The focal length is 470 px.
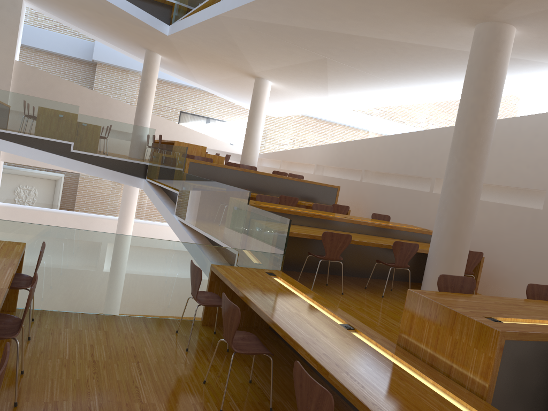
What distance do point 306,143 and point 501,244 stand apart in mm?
7159

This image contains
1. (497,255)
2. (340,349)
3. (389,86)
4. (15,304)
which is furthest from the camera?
(389,86)

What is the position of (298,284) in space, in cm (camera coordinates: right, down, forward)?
(23, 74, 444)

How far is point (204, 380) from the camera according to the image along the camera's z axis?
3423mm

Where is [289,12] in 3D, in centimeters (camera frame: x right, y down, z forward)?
(22, -266, 652)

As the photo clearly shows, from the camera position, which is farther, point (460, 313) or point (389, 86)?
point (389, 86)

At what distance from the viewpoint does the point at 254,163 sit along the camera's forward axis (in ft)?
38.8

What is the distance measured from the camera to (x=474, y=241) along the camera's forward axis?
730 centimetres

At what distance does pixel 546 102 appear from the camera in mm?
6663

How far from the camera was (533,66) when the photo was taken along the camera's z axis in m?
6.40

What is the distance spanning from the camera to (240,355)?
407 cm

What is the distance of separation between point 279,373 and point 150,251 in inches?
65.4

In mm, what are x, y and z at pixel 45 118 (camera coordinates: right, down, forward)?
(-4650, -1782, 9668)

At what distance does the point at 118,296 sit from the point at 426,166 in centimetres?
604

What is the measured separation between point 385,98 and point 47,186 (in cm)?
1008

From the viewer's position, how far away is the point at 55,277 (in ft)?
14.0

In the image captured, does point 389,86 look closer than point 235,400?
No

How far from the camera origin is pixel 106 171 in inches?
405

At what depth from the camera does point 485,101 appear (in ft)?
17.0

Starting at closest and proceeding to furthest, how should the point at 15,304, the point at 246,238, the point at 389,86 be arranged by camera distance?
1. the point at 15,304
2. the point at 246,238
3. the point at 389,86

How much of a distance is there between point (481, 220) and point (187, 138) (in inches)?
406

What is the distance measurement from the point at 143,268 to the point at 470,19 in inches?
172

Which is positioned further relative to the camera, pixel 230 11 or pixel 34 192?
pixel 34 192
